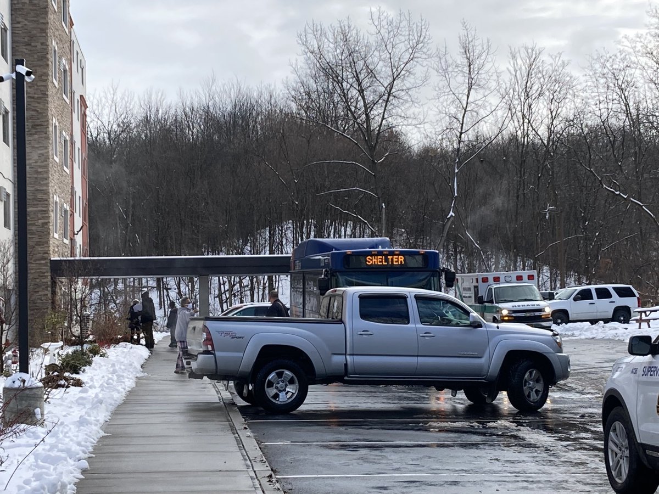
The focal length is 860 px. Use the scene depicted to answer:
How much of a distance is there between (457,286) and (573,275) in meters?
33.0

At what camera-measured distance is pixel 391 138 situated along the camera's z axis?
5744 cm

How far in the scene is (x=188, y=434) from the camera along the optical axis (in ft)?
36.2

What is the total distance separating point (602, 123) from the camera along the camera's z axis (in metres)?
54.8

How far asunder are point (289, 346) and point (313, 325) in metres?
0.51

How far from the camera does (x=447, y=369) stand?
45.5 ft

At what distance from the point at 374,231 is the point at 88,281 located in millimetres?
22876

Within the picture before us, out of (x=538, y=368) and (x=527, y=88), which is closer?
(x=538, y=368)

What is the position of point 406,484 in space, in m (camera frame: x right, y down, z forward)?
(0.74, 2.28, 8.21)

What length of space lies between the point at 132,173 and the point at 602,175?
1636 inches

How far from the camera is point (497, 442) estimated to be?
1078 centimetres

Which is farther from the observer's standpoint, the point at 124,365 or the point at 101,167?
the point at 101,167

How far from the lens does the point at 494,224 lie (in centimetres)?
7125

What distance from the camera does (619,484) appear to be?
746 cm

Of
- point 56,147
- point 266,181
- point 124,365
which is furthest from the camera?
point 266,181

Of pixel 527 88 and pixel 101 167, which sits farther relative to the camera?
pixel 101 167

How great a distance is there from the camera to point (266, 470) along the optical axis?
859 cm

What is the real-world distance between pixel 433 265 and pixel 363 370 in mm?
5637

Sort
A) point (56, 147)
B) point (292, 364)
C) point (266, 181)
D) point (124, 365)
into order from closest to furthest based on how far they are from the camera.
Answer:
point (292, 364) → point (124, 365) → point (56, 147) → point (266, 181)

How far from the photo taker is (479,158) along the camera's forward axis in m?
67.9

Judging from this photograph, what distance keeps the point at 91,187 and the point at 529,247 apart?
1504 inches

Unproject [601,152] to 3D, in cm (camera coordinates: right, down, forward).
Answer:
(2010, -697, 6344)

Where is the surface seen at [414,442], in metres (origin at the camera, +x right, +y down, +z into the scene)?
(1.07, 2.45, 10.71)
